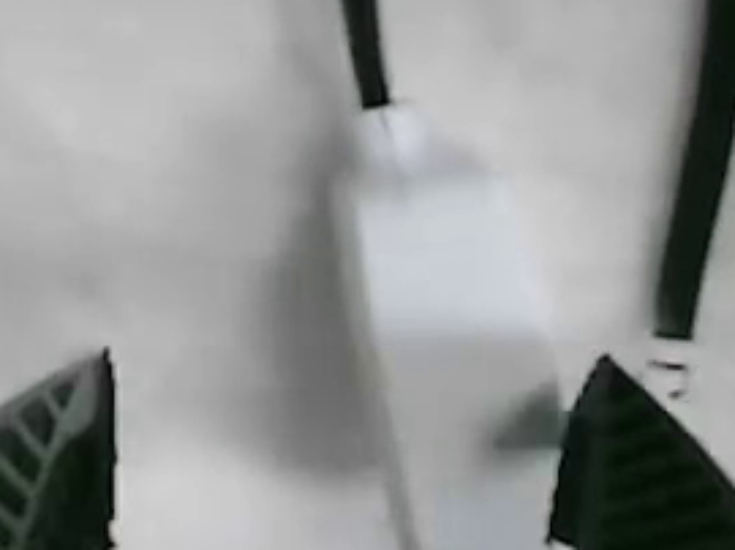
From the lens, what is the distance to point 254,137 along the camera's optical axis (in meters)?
0.154

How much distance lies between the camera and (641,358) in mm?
170

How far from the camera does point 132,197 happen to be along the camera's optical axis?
0.156m

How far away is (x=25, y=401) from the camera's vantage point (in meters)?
0.115

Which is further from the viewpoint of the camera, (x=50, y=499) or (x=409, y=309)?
(x=409, y=309)

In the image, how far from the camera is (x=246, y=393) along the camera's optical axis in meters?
0.168

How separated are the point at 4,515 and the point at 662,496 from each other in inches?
2.17

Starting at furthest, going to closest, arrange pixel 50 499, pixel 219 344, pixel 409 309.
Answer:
pixel 219 344
pixel 409 309
pixel 50 499

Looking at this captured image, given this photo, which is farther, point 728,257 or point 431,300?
point 728,257

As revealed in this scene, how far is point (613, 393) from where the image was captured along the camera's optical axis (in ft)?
0.406

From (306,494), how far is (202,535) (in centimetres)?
1.6

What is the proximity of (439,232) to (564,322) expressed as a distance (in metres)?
0.031

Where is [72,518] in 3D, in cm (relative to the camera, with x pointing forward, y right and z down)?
(10.9, -2.6, 2.2)

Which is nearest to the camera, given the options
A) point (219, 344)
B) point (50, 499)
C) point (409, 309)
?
point (50, 499)

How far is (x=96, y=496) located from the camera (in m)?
0.117

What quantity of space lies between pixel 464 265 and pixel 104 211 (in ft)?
0.153

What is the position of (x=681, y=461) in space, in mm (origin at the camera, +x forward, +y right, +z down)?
(115, 27, 16)

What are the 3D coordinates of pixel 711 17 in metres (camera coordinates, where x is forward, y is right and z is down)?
(0.150, 0.040, -0.030)

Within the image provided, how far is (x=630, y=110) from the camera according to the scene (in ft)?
0.513

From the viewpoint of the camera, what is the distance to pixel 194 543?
17.7 centimetres

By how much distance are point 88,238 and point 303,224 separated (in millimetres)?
28

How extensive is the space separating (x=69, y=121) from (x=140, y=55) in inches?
0.49

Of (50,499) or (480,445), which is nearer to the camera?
(50,499)
